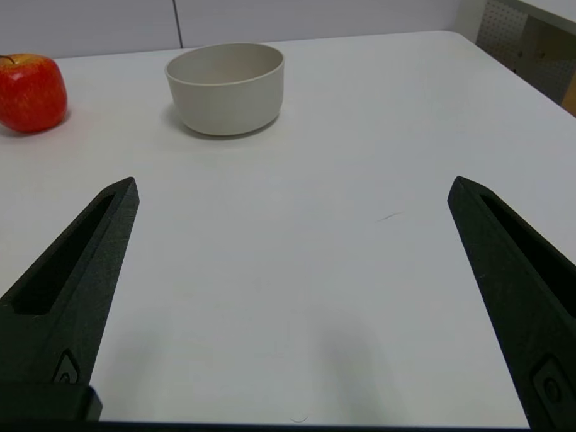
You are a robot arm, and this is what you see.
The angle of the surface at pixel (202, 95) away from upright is 9 degrees.
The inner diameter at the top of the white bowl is 10.2 centimeters.
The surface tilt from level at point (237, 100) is 78 degrees.
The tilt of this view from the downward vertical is 50 degrees.
